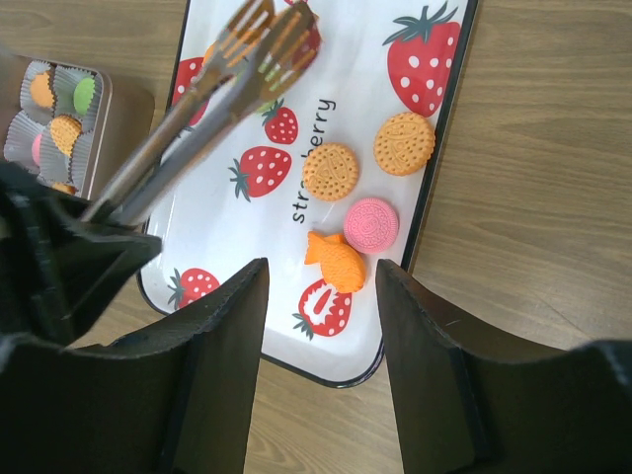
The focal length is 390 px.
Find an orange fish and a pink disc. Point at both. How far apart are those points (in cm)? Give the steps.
Orange fish: at (343, 269), depth ≈ 30.1 cm
Pink disc: at (371, 224), depth ≈ 30.2 cm
Offset in the image plane ≈ 4.1 cm
Depth offset = 30.2 − 30.1 = 0.1 cm
Straight-line distance = √(offset in the image plane² + depth offset²) = √(4.1² + 0.1²) = 4.1 cm
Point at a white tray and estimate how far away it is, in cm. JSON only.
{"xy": [213, 231], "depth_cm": 37.1}
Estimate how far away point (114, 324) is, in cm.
42.8
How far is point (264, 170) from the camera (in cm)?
34.9
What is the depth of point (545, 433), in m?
0.041
